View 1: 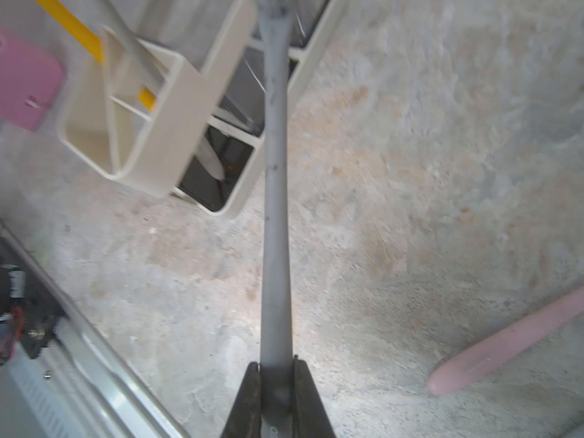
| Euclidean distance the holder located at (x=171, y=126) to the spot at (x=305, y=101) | 0.14 m |
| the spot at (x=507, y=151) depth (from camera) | 0.18 m |
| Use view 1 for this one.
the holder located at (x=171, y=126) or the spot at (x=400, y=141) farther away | the spot at (x=400, y=141) |
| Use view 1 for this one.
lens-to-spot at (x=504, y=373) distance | 0.16 m |
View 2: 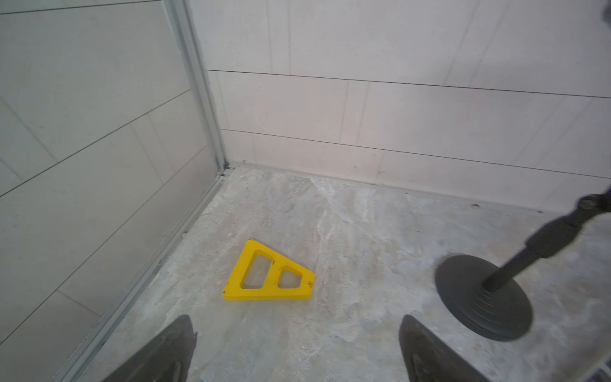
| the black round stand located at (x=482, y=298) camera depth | 0.29 m |
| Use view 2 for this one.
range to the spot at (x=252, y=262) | 0.34 m |
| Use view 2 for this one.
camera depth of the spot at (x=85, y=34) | 0.26 m |
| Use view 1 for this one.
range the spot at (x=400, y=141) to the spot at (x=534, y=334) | 0.14 m |
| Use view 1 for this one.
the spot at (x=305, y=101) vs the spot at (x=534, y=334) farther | the spot at (x=305, y=101) |
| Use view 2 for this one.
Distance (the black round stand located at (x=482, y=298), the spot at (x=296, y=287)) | 0.25 m |
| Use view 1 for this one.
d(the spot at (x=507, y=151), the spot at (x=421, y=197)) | 0.06 m |
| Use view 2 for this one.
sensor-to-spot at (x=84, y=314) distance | 0.29 m |
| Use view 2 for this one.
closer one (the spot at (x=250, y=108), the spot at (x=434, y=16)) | the spot at (x=434, y=16) |
